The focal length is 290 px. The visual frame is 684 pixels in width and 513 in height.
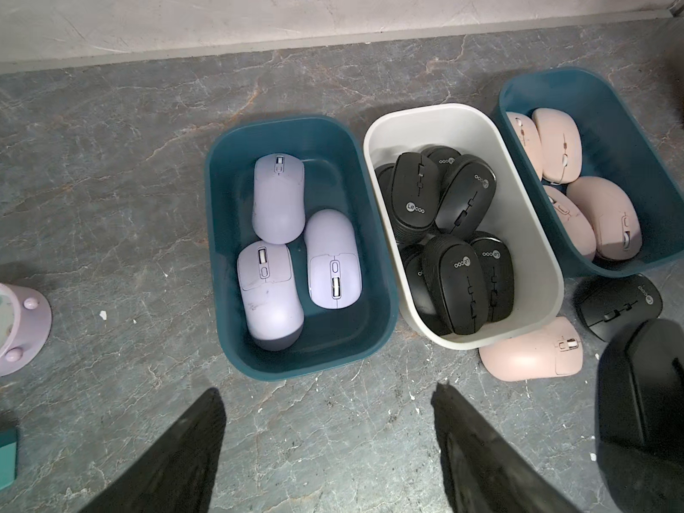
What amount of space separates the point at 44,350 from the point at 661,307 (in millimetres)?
669

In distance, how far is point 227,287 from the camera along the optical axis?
272mm

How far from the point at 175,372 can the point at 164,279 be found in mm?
95

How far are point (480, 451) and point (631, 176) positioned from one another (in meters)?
0.467

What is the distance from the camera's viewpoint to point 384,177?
1.108 feet

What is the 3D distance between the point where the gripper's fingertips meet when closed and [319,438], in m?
0.234

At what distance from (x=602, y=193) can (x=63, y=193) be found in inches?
25.73

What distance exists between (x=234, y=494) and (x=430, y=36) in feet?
2.021

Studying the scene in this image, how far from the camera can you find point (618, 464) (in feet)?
0.482

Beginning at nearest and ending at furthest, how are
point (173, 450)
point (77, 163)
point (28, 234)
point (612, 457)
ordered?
point (173, 450) → point (612, 457) → point (28, 234) → point (77, 163)

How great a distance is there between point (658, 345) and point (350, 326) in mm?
227

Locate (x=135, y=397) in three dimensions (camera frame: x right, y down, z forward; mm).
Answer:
(-208, 133, 285)

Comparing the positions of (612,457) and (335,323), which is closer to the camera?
(612,457)

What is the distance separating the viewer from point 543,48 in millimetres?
469

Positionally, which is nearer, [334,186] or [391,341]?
[391,341]

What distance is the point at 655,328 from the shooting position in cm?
14.7

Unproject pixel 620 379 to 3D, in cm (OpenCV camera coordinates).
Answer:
(13.0, 5.4, 14.2)

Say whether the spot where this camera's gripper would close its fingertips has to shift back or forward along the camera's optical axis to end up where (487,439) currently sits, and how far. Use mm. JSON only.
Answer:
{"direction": "back", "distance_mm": 28}

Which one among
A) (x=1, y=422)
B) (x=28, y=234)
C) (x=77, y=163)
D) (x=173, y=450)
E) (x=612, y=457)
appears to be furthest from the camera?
(x=77, y=163)

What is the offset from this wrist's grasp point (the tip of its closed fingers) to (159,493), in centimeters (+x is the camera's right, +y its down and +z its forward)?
(-3.4, -0.1, -3.7)

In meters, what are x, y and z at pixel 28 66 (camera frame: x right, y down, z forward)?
(-0.436, -0.248, 0.369)

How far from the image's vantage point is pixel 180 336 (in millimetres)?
303

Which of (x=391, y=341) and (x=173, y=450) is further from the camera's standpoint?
(x=391, y=341)

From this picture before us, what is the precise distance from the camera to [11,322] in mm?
268

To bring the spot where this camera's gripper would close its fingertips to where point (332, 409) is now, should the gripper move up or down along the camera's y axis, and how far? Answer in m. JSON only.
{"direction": "down", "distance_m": 0.100}

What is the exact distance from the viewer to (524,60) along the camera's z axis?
0.458 m

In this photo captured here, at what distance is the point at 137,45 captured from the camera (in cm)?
39.3
